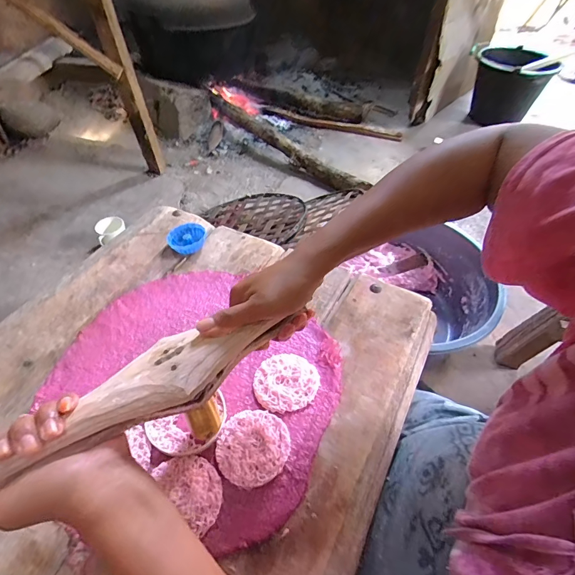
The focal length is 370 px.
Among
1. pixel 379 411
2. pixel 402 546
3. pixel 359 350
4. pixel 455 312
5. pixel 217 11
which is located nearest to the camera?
pixel 402 546

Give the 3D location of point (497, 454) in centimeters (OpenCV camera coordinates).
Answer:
(16.5, 13.1, 29.1)

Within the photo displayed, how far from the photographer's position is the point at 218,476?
14.96 inches

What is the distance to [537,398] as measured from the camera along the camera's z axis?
11.88 inches

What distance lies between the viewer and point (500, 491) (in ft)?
0.910

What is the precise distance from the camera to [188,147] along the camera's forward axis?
148.7 centimetres

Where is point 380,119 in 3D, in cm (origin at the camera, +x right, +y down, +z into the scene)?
(40.9, -73.9, 162.6)

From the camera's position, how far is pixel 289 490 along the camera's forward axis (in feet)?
1.240

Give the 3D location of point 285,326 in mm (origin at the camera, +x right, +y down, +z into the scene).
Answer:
(-2, 40, 377)

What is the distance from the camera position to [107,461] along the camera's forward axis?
0.947ft

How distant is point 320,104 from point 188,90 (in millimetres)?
540

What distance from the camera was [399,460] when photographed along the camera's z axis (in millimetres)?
436

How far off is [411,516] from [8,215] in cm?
141.3

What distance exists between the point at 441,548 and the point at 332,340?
0.244 m

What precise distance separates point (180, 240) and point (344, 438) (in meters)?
0.399

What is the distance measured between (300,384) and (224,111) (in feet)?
4.608

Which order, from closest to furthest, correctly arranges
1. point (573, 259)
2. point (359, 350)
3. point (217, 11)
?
point (573, 259)
point (359, 350)
point (217, 11)

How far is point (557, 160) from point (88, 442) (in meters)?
0.436

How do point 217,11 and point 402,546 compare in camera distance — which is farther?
point 217,11

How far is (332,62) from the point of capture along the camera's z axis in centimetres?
194.2

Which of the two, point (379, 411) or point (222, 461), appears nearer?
point (222, 461)

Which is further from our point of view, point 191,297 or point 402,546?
point 191,297

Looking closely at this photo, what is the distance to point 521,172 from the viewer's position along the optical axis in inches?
12.42
